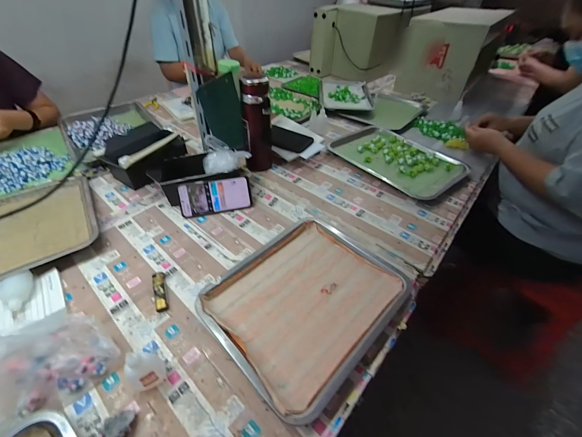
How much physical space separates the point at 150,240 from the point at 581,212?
85.3cm

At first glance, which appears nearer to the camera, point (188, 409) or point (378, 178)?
point (188, 409)

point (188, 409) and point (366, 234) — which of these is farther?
point (366, 234)

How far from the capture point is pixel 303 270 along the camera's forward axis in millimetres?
525

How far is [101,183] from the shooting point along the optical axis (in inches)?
27.63

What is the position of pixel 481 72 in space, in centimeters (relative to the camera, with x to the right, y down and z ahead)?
(87.6, -67.1, 123.0)

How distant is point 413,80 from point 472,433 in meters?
1.252

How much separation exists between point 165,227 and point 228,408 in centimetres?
38.2

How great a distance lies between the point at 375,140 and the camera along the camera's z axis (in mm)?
820

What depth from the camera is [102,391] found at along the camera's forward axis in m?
0.373

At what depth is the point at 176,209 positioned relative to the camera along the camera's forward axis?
63.8 centimetres

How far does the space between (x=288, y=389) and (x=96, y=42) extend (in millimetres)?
2188

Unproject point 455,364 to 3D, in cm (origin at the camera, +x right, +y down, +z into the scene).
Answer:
(59.2, 52.6, 98.4)

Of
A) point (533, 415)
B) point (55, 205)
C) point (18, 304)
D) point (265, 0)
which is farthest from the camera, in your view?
point (265, 0)

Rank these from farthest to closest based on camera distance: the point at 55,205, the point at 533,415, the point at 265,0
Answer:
the point at 265,0 → the point at 533,415 → the point at 55,205

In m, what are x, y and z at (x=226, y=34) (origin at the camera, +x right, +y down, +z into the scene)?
(-0.312, -0.891, 1.294)

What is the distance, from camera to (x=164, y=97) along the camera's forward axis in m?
1.039

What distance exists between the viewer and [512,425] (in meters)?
0.864

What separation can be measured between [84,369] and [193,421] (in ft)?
0.550

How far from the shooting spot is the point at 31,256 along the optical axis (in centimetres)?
51.2

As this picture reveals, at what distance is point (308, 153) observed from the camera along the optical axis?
701 millimetres

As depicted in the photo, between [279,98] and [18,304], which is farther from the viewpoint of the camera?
[279,98]

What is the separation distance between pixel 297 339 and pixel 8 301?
18.46 inches
